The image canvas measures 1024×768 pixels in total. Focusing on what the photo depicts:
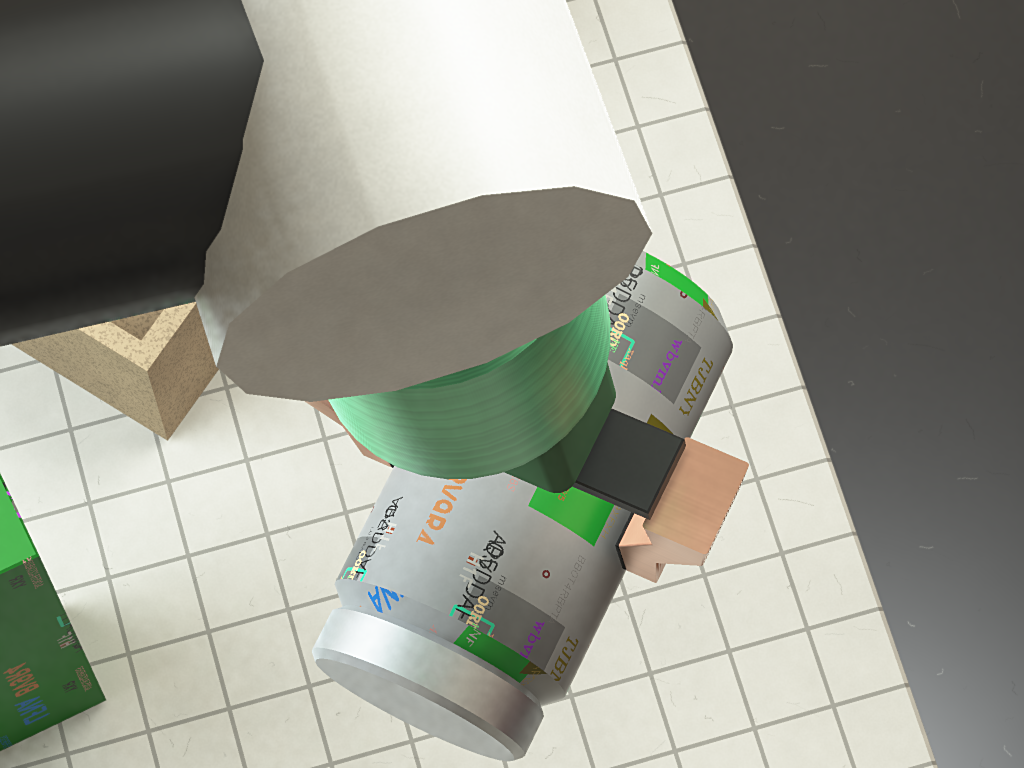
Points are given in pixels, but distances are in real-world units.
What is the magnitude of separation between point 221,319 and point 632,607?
62.6 cm

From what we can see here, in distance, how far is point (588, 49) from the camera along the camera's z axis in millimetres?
1220

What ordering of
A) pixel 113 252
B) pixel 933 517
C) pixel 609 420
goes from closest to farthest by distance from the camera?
pixel 113 252 < pixel 609 420 < pixel 933 517

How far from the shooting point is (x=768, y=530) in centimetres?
115.1

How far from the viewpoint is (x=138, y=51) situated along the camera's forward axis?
20.39 inches

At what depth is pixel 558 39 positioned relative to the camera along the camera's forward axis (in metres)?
0.538

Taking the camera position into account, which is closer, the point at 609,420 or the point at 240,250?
the point at 240,250

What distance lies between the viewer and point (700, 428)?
3.823ft

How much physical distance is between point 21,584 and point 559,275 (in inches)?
18.05

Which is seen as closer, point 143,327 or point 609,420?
point 609,420

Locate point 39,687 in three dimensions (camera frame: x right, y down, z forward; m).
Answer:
(-0.165, 0.106, 1.075)

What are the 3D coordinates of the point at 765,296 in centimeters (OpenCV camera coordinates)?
(9.7, -3.4, 118.4)

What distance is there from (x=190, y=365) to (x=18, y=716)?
0.470ft

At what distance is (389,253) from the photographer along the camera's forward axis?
519mm

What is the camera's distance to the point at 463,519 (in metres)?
0.758

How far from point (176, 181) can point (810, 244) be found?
4.939 ft

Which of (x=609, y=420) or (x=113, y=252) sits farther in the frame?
(x=609, y=420)

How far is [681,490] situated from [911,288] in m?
1.295

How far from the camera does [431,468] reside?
2.193 feet

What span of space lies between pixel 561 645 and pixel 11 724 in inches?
15.28

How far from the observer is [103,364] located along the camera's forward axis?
1120mm

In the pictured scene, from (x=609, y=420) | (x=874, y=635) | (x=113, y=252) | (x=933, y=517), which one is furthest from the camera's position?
(x=933, y=517)

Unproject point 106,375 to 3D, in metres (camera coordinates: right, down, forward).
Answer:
(-0.149, -0.003, 1.131)
